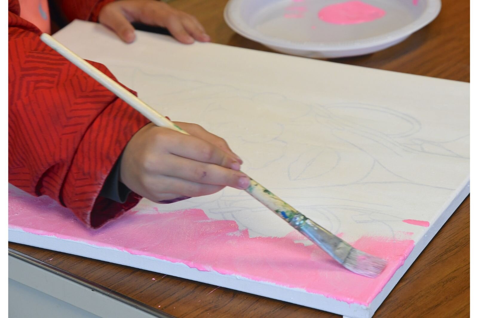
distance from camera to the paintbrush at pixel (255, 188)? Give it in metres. The depth is 0.519 m.
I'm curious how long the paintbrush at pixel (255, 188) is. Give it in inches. Approximately 10.6 in.
